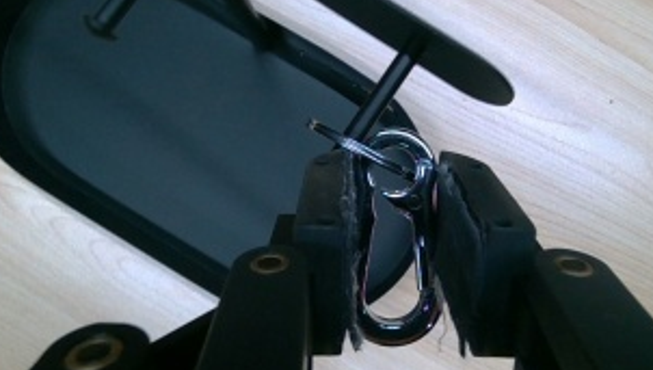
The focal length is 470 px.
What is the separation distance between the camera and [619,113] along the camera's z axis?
0.291 m

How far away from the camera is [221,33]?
1.002ft

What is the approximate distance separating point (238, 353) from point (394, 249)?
0.247 m

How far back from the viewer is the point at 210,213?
30.6cm

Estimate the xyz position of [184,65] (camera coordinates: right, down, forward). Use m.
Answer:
(-0.091, -0.077, 0.308)

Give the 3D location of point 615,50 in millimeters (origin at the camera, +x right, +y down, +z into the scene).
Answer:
(188, -87, 291)

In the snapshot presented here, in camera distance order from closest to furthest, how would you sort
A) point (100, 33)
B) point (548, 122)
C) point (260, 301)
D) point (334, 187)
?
point (260, 301), point (334, 187), point (100, 33), point (548, 122)

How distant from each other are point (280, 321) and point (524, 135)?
0.896 feet

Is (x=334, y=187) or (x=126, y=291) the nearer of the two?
(x=334, y=187)

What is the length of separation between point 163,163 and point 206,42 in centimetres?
8.3

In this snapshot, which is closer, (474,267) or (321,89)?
(474,267)

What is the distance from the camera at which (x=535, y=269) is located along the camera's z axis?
0.071 m

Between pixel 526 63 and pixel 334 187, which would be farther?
pixel 526 63

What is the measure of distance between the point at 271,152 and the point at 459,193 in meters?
0.226

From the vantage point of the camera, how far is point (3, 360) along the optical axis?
31.4 centimetres

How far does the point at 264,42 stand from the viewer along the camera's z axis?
302 millimetres

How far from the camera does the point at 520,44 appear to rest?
11.63 inches

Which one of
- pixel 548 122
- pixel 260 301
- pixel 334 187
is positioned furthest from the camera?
pixel 548 122

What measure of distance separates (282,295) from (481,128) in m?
0.258

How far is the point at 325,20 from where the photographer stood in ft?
1.001

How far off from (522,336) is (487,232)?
0.059 feet

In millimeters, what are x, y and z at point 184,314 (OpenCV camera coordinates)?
(-90, 82, 306)

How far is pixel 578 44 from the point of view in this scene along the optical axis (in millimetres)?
293
